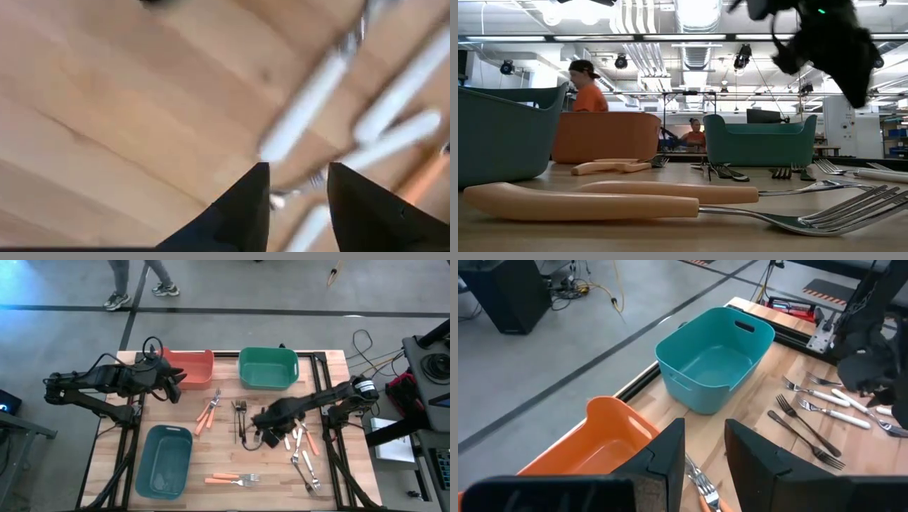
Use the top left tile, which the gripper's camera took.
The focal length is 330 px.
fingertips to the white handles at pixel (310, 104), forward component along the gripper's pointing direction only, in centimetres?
9.2 centimetres
